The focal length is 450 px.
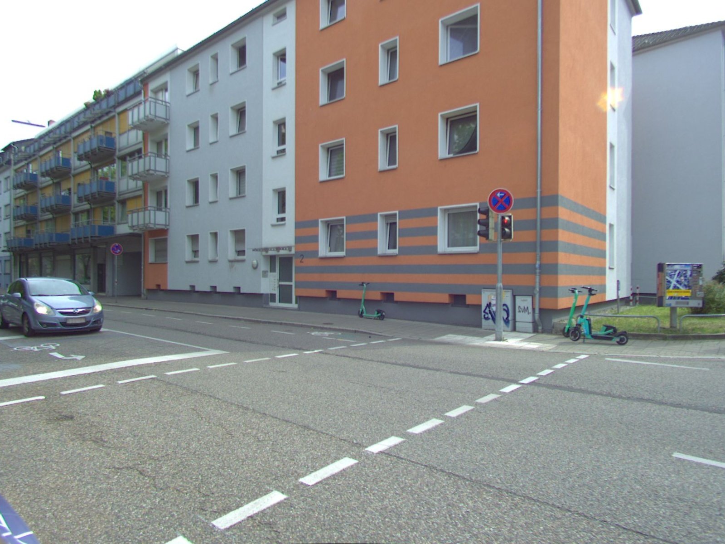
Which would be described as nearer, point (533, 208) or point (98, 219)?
point (533, 208)

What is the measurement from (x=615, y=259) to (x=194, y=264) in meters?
18.3

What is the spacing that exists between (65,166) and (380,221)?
2995 centimetres

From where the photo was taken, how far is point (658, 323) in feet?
39.7

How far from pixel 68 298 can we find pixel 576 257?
13.4 m

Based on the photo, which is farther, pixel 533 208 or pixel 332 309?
pixel 332 309

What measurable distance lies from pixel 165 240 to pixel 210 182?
205 inches

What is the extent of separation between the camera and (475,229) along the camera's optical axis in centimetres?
1336

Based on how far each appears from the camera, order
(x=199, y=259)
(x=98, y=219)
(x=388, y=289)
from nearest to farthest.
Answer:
(x=388, y=289)
(x=199, y=259)
(x=98, y=219)

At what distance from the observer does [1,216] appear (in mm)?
47353

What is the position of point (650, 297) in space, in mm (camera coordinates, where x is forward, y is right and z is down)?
(22457, 13966, 1191)

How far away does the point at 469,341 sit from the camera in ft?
36.1

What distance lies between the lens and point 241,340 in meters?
10.8

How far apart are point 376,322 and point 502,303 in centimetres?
396

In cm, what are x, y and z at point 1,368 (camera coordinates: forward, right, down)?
(723, -595, 154)

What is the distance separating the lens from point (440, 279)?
13.5 meters

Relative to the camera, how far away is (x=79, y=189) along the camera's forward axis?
29884mm

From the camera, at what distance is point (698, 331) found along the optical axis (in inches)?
429

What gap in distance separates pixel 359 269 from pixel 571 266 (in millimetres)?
6494

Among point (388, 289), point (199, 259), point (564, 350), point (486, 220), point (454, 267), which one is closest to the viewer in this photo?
point (564, 350)

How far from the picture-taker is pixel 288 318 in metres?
15.7

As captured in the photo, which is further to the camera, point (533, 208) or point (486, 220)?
point (533, 208)

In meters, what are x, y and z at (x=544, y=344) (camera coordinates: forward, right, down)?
(10.46, 4.15, 1.61)
